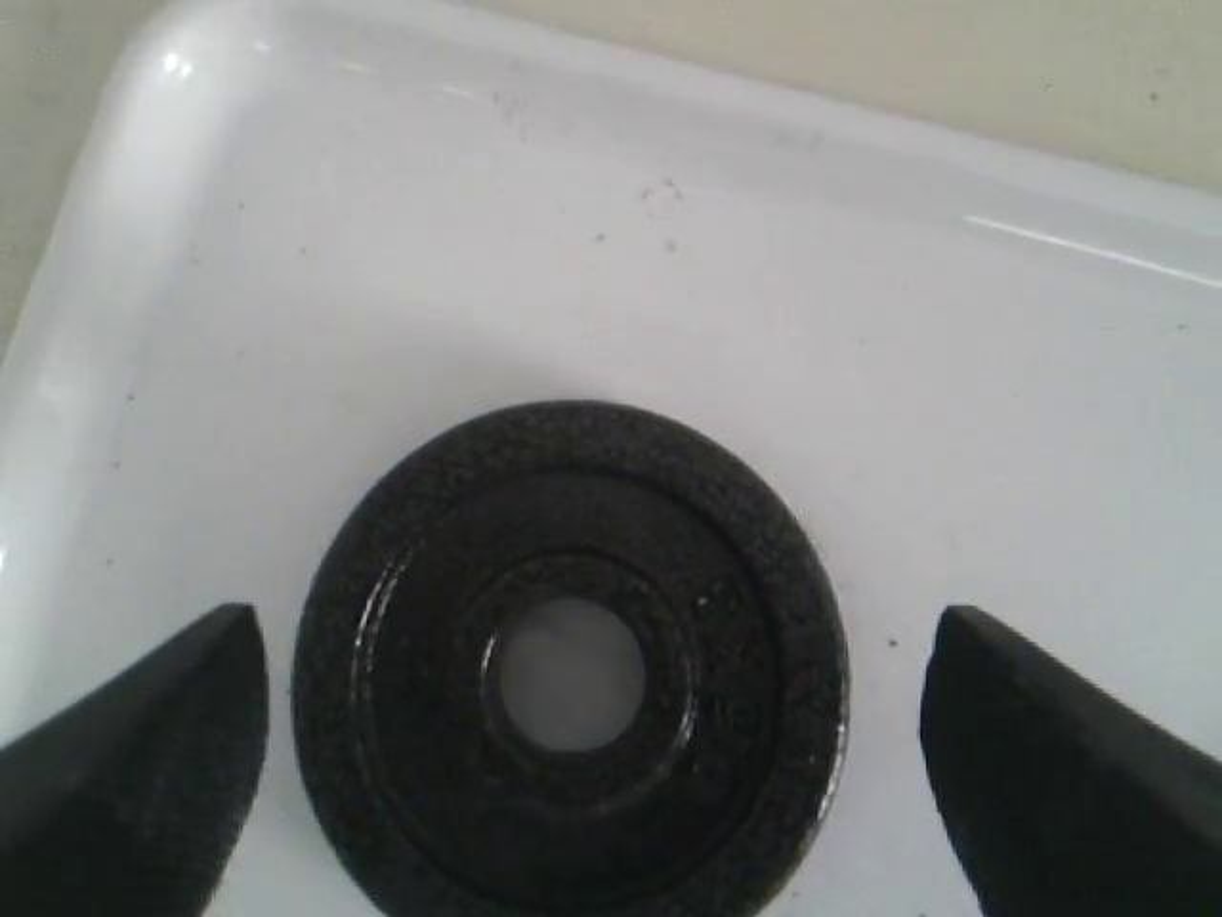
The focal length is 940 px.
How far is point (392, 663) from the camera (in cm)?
15.5
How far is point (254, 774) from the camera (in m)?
0.12
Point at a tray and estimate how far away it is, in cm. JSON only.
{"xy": [575, 251], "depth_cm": 17.9}
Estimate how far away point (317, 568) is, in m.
0.17
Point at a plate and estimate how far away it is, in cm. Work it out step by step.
Position in the image: (755, 631)
Edges: (294, 659), (846, 659)
Apparent span = 846 - 294 = 552 px
True span ≈ 8.8 cm
Distance from the camera = focal length · true span / apparent span = 940 · 8.8 / 552 = 15.0 cm
